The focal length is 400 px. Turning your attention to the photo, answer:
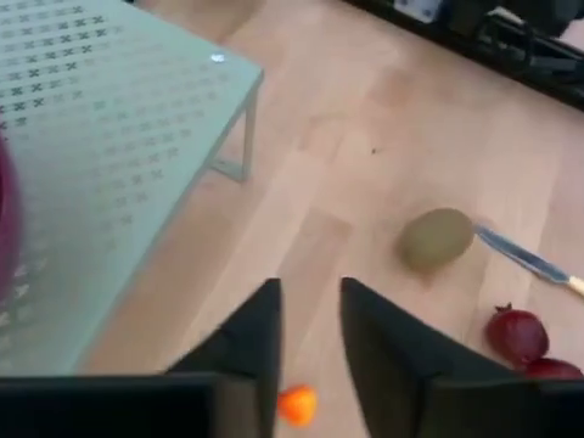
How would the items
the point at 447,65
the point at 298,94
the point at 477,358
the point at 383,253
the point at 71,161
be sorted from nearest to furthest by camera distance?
the point at 477,358 → the point at 71,161 → the point at 383,253 → the point at 298,94 → the point at 447,65

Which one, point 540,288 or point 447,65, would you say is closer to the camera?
point 540,288

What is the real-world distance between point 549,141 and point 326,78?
28.1 centimetres

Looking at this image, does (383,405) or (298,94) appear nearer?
(383,405)

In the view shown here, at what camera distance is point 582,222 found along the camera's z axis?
1.490ft

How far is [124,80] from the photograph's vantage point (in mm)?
245

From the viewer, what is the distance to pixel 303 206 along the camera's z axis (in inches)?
15.89

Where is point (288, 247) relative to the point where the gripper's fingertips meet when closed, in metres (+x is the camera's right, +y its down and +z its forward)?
(-0.008, 0.008, 0.275)

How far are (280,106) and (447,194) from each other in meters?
0.207

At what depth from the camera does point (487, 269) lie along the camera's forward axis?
1.353ft

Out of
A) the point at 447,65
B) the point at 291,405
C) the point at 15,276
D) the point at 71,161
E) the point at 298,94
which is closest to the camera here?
the point at 15,276

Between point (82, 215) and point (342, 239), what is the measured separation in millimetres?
251

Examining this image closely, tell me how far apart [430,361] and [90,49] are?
0.903 ft

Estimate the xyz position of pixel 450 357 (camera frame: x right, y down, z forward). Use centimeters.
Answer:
(2.6, 2.2, 6.5)

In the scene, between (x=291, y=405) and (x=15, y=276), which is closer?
(x=15, y=276)

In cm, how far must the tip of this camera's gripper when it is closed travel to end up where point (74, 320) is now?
14.1

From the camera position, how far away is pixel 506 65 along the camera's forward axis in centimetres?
50.7

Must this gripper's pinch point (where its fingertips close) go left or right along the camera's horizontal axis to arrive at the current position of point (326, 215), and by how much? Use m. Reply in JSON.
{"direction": "right", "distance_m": 0.031}

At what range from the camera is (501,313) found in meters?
0.369

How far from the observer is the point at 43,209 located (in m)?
0.206

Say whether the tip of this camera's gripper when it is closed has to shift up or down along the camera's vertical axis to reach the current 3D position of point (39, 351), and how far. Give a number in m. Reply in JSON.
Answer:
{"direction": "down", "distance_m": 0.043}

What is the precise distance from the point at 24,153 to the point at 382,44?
0.434 meters

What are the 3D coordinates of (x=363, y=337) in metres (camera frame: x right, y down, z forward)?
(0.015, 0.025, 0.084)

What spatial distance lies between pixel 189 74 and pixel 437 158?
30.6 centimetres

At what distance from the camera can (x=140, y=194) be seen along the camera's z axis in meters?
0.219

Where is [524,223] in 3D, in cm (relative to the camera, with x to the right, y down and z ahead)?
(25.3, 0.5, 44.1)

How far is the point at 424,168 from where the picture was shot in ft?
1.462
